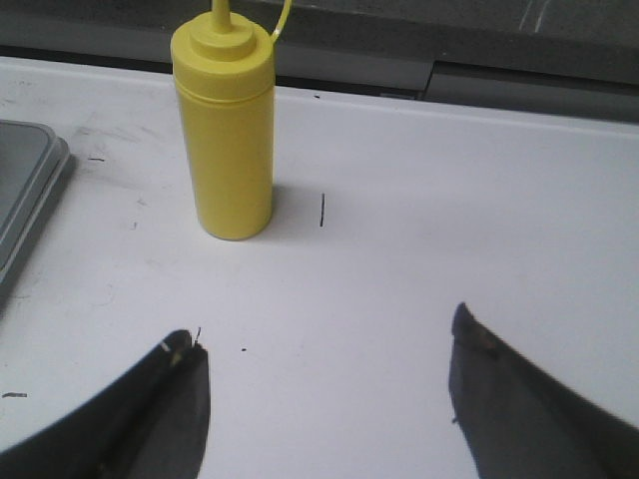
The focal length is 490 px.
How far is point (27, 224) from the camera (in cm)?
36.8
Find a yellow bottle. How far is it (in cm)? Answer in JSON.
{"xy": [221, 50], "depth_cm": 27.6}
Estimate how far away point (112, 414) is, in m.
0.077
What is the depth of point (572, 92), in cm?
52.3
